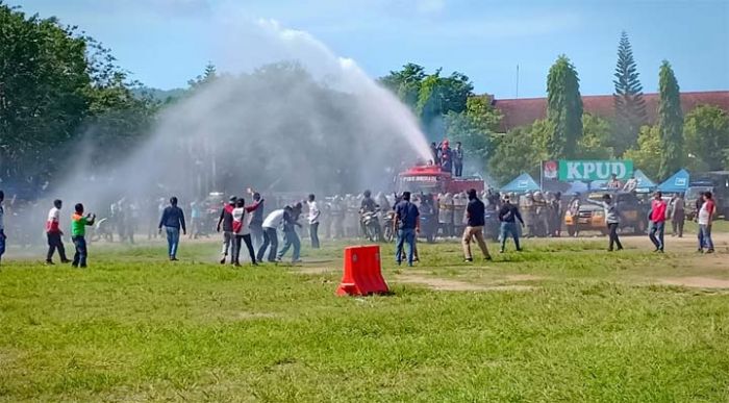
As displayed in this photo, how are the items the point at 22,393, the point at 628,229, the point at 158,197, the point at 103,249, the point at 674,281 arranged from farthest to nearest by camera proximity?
the point at 158,197, the point at 628,229, the point at 103,249, the point at 674,281, the point at 22,393

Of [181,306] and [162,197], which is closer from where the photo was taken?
[181,306]

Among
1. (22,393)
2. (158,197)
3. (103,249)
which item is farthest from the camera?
(158,197)

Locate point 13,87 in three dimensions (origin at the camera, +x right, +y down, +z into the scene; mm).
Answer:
(-15435, -4985, 44812)

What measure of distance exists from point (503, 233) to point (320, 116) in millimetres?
29990

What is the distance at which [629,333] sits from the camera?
1162 cm

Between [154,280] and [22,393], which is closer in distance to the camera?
[22,393]

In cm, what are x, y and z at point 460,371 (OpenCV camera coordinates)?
(92, 162, 975)

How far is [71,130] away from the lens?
4850cm

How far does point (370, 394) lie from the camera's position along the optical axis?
29.3 ft

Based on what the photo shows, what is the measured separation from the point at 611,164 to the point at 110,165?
92.3ft

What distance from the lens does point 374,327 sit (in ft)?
41.4

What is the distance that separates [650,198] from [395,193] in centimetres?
1226

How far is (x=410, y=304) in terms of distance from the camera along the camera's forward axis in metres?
15.2

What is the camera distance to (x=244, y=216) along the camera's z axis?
941 inches

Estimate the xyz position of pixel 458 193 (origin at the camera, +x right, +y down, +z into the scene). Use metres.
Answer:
(3.37, -0.30, 36.44)

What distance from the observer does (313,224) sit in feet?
98.9

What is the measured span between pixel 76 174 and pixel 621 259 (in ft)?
105

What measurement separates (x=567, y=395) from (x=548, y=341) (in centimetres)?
280

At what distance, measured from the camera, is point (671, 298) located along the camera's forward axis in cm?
1545

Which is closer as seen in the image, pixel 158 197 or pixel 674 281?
pixel 674 281

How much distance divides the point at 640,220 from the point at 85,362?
30.7 m

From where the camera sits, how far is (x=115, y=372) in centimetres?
1011
